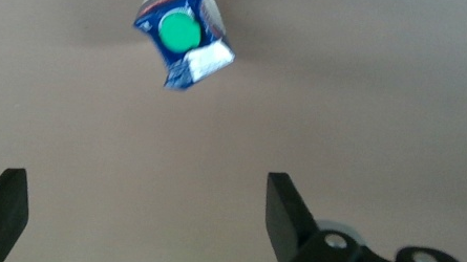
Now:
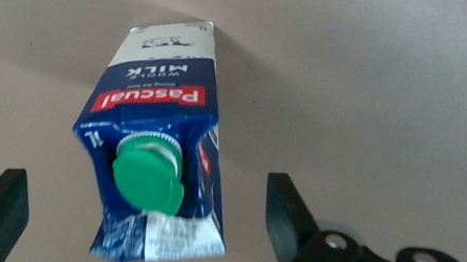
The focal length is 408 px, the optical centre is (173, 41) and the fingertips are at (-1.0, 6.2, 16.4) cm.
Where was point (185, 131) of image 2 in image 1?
[191, 3]
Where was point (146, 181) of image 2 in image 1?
[179, 31]
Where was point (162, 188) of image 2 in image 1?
[188, 31]
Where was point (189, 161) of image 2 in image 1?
[198, 15]
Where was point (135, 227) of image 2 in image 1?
[184, 64]
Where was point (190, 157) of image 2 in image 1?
[198, 13]
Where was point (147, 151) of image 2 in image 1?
[174, 16]
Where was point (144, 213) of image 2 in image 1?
[185, 54]
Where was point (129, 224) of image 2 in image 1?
[181, 66]
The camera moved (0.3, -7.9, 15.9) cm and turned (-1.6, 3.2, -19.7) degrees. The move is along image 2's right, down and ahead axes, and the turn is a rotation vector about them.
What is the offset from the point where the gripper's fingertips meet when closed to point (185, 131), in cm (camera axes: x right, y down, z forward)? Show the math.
Same point in image 1: (191, 3)
Lens distortion: small
Without the rotation = (191, 3) rotated by (1.6, -3.2, 19.7) degrees = (182, -4)
Shift in y = -4 - 131 = -135 px
Pixels from centre = -4 - 41 = -45 px
Depth = (focal length * move down - pixels from centre * move ahead) / shift = (408 * (-7.9) - (-45) * 15.9) / (-135) = (-3223.2 - (-715.5)) / (-135) = -2507.7 / (-135) = 18.6 cm
Right of the camera = (x - centre x) * depth / focal length = (185 - 173) * 18.6 / 408 = 0.5 cm
Down from the camera = (y - centre y) * depth / focal length = (131 - 41) * 18.6 / 408 = 4.1 cm
From the fingertips = (right, down, depth) - fingertips = (0.5, 4.1, 18.6) - (-1.0, 6.2, 16.4) = (1.5, -2.1, 2.2) cm
Between the fingers? no
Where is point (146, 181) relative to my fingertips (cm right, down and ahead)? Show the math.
Same point in image 1: (179, 31)
Lens distortion: small
Without the rotation = (179, 31) rotated by (1.6, -3.2, 19.7) degrees = (162, 19)
Shift in y = 19 - 181 = -162 px
Pixels from centre = 19 - 41 = -22 px
Depth = (focal length * move down - pixels from centre * move ahead) / shift = (408 * (-7.9) - (-22) * 15.9) / (-162) = (-3223.2 - (-349.8)) / (-162) = -2873.4 / (-162) = 17.7 cm
Right of the camera = (x - centre x) * depth / focal length = (146 - 173) * 17.7 / 408 = -1.2 cm
Down from the camera = (y - centre y) * depth / focal length = (181 - 41) * 17.7 / 408 = 6.1 cm
From the fingertips = (right, down, depth) - fingertips = (-1.2, 6.1, 17.7) - (-1.0, 6.2, 16.4) = (-0.2, -0.1, 1.3) cm
Between the fingers? maybe
